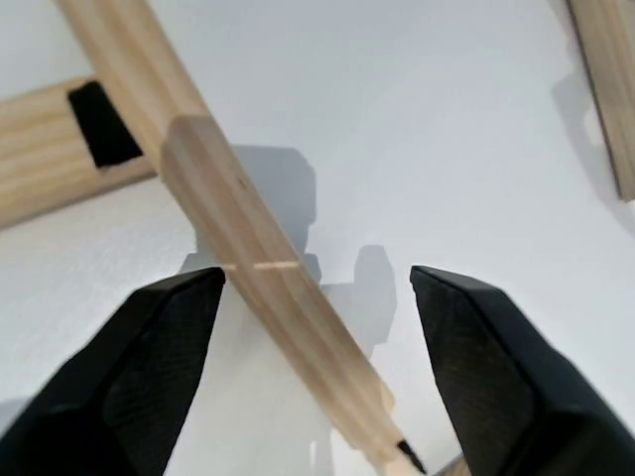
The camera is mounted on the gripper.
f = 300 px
From the camera, how far is the spot at column 104, row 217? 10.8cm
How far is the spot at column 302, row 193 from where the picture was taken? 13.0cm
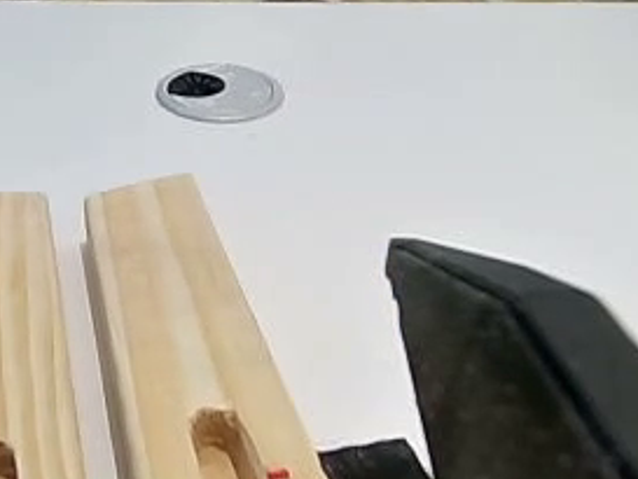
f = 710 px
From the camera, how far is the spot at column 452, row 421? 8.6cm
How far is the spot at column 297, row 206 from where the picture was taken? 25.3cm
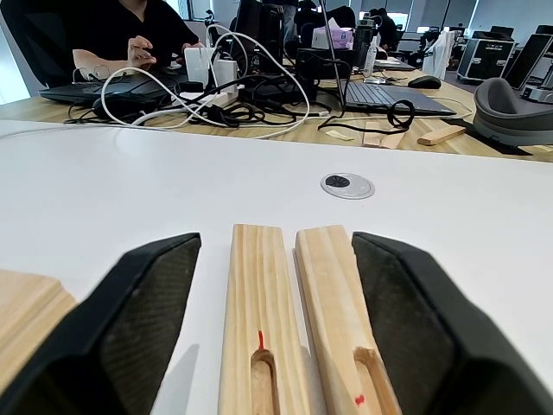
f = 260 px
From the camera, how far is the spot at column 367, row 362? 12.5cm
How far is the spot at column 55, row 162 from where the picture was taken? 31.4cm
